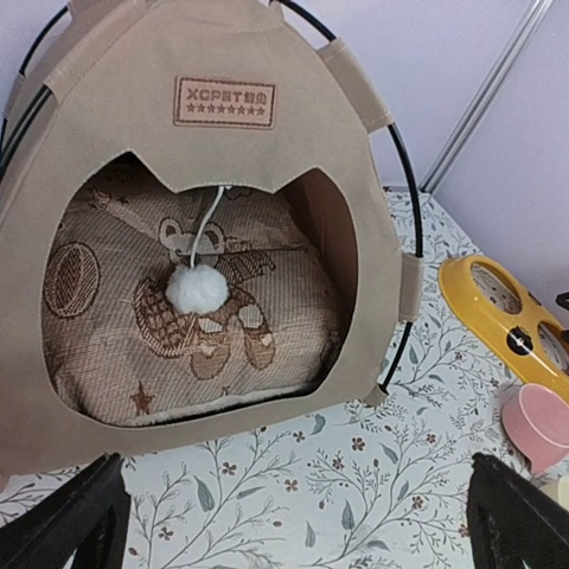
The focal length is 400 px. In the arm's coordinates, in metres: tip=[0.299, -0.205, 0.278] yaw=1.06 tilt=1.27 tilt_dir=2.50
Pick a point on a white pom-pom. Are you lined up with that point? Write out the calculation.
White pom-pom: at (196, 288)
Where the gripper would land, going straight down: (174, 558)
Offset right in the image: about -0.028 m (measured parallel to the ground, though from here the point appears right of the landing spot)
Offset up in the image: about 0.177 m
Image right, in the arm's axes = (cos(yaw), sin(yaw)) = (cos(1.06), sin(1.06)) = (0.489, 0.872)
Image up, in the arm's axes = (-sin(yaw), cos(yaw)) = (-0.872, 0.489)
Move = offset right * image right + offset up * image up = -0.028 * (0.489, 0.872) + 0.177 * (-0.872, 0.489) = (-0.168, 0.062) m
Target = tip + move = (0.299, -0.205) + (-0.168, 0.062) = (0.131, -0.143) m
Length of the move = sqrt((-0.168)^2 + 0.062^2) = 0.179 m
Lined up (within 0.02 m)? 0.179 >= 0.02, so no
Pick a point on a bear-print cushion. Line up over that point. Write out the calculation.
Bear-print cushion: at (146, 344)
Where the gripper would land, going straight down: (174, 558)
Offset right in the image: about -0.054 m
Offset up in the image: about 0.137 m
Image right, in the arm's axes = (cos(yaw), sin(yaw)) = (cos(1.06), sin(1.06)) = (0.489, 0.872)
Image up, in the arm's axes = (-sin(yaw), cos(yaw)) = (-0.872, 0.489)
Move = offset right * image right + offset up * image up = -0.054 * (0.489, 0.872) + 0.137 * (-0.872, 0.489) = (-0.146, 0.020) m
Target = tip + move = (0.299, -0.205) + (-0.146, 0.020) = (0.153, -0.185) m
Length of the move = sqrt((-0.146)^2 + 0.020^2) = 0.147 m
Lined up to begin with (within 0.02 m)? 0.147 >= 0.02, so no
